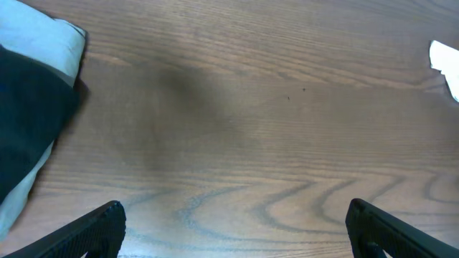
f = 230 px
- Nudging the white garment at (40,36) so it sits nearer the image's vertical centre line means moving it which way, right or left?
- Right.
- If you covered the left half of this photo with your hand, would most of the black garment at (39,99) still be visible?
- No.
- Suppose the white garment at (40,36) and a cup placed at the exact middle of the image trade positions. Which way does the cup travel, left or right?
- Left.
